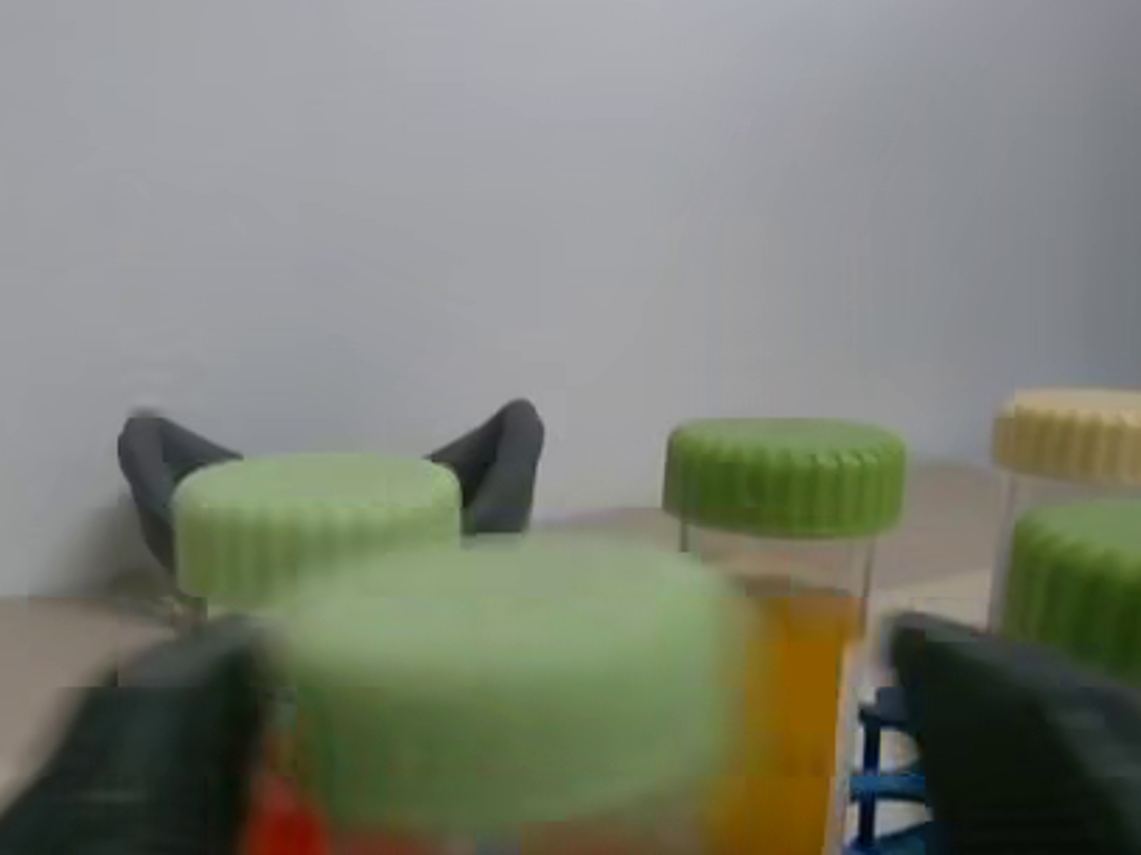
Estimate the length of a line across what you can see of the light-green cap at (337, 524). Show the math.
Physical size ≈ 3.2 cm
Edge pixels: (178, 542), (459, 511)
Size in pixels = √((459 - 178)² + (542 - 511)²) = 283 px
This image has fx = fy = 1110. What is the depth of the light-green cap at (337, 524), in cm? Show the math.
Depth = focal length × physical size / size in pixels = 1110 × 3.2 / 283 = 12.6 cm
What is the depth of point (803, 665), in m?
0.16
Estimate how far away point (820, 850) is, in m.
0.17
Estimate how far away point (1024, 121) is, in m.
0.78
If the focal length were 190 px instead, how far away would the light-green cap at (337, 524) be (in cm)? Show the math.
Depth = focal length × physical size / size in pixels = 190 × 3.2 / 283 = 2.1 cm
